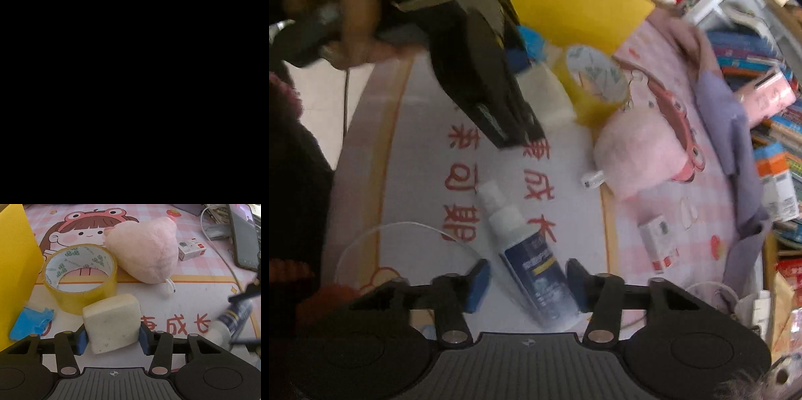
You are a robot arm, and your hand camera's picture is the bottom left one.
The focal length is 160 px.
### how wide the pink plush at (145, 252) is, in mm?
75 mm.

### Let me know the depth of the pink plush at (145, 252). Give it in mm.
155 mm.

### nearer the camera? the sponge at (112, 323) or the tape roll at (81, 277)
The sponge.

